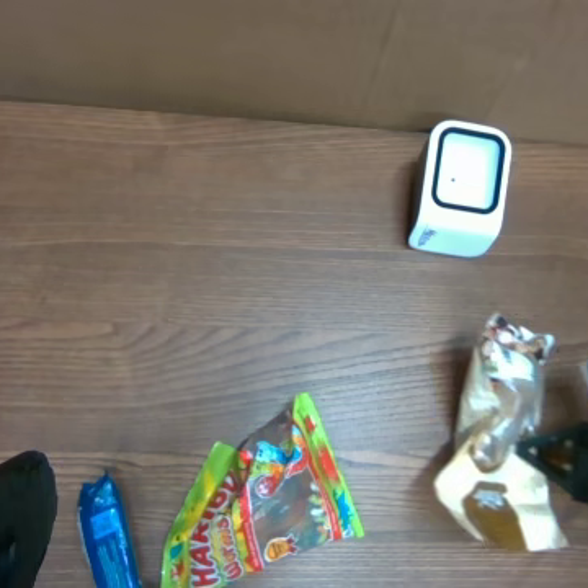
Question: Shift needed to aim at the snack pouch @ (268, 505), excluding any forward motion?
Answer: 2.0 inches left and 11.1 inches down in the gripper frame.

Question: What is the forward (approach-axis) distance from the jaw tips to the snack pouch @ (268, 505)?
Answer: Around 9.8 inches to go.

